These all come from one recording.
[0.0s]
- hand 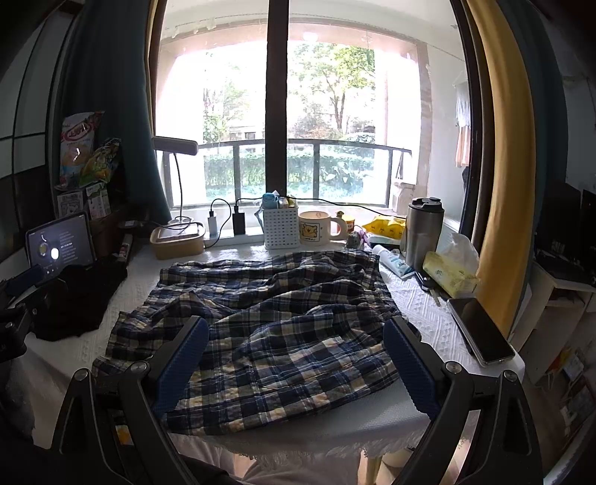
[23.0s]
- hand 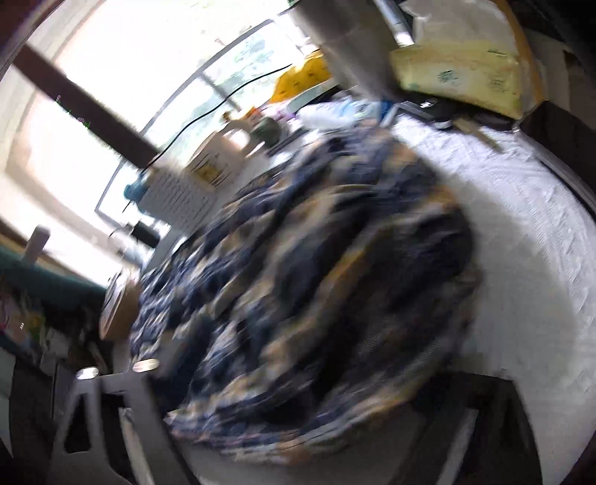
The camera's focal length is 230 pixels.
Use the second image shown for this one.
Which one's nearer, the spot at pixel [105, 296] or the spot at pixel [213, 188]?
spot at pixel [213, 188]
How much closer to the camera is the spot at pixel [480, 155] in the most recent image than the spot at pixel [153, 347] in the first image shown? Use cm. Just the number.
16.2
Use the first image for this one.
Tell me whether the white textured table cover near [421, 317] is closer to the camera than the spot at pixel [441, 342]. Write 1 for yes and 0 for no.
0
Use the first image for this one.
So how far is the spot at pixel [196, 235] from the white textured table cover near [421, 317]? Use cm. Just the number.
58.0
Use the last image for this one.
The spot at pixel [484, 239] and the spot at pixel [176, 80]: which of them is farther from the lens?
spot at pixel [176, 80]
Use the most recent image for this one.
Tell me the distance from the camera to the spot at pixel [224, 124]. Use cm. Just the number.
32.6
